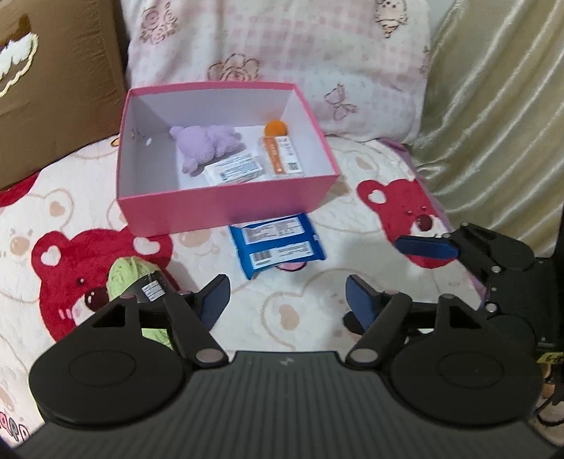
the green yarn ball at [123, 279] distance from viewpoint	10 in.
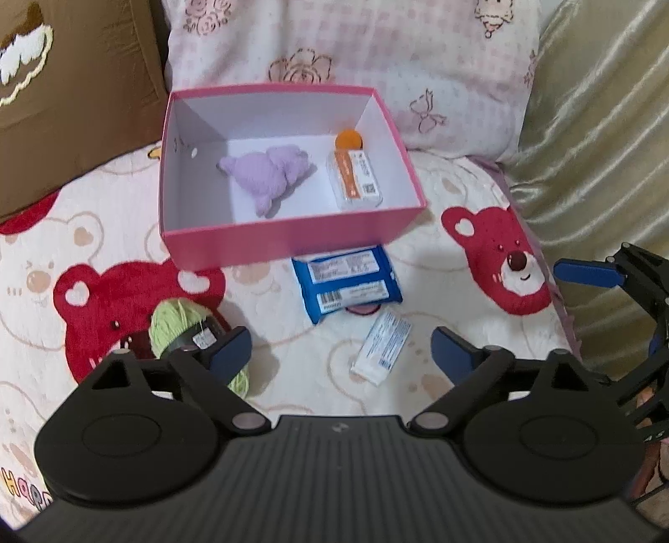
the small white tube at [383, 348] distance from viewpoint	14 in.
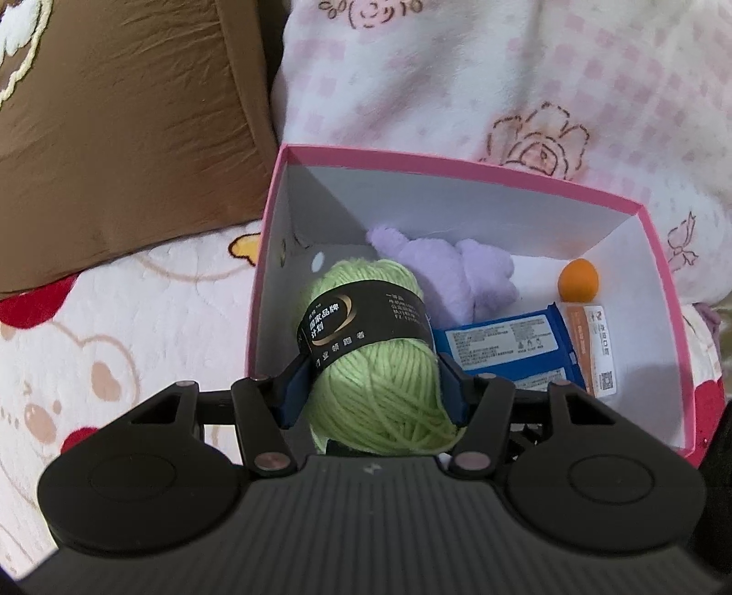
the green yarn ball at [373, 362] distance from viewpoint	5 in.
